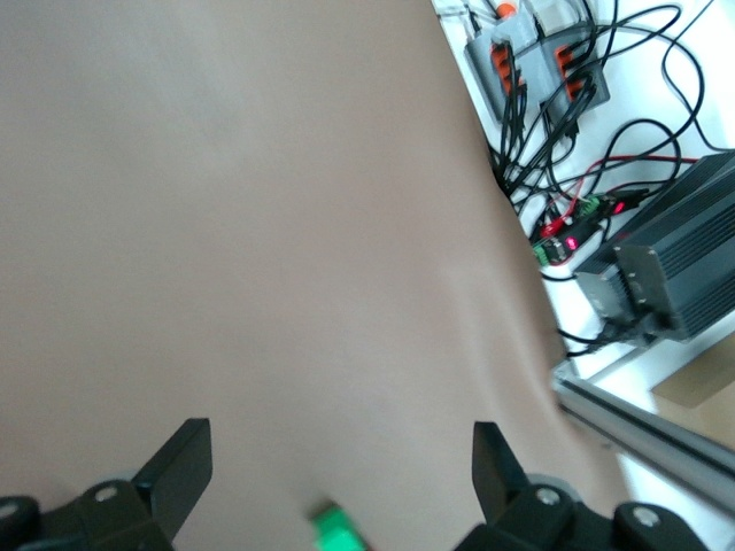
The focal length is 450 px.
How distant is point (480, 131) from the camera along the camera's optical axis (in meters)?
0.509

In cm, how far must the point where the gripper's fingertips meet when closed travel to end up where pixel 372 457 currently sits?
36.8

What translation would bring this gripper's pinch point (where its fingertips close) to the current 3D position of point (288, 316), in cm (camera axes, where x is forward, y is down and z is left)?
(29.7, -2.5, 7.5)

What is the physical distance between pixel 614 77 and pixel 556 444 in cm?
46.3

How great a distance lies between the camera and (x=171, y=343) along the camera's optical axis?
435mm

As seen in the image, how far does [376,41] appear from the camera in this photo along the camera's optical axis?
459 mm

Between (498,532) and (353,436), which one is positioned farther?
(353,436)

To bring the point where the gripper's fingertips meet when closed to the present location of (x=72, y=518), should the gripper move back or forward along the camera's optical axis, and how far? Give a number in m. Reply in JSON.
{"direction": "back", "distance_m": 0.063}

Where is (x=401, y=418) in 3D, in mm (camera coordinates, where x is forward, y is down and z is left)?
(510, 158, -35)

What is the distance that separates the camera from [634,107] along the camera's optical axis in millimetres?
541

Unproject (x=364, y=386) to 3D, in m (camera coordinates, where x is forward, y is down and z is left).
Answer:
(0.494, 0.117, 0.007)

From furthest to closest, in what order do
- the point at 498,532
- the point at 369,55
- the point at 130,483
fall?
the point at 369,55 > the point at 130,483 > the point at 498,532

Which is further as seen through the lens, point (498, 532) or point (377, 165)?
point (377, 165)

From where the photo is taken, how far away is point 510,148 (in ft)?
1.555

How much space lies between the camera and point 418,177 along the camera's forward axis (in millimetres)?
489

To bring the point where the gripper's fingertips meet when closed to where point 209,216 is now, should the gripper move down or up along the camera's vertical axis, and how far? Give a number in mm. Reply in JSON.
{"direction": "up", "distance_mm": 124}

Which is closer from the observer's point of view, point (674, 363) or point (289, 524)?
point (289, 524)

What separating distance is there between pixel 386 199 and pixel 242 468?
1.068 feet

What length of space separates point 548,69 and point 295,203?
1.002 ft

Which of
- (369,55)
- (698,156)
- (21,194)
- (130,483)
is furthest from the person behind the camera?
(698,156)

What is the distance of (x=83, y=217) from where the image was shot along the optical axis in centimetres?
40.5

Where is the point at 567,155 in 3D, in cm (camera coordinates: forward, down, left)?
(52.3, -14.8, -23.2)

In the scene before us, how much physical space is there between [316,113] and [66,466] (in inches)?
16.77

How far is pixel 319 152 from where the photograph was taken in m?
0.450

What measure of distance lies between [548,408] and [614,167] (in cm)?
31.1

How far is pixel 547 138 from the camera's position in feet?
1.608

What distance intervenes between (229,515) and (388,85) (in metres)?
0.489
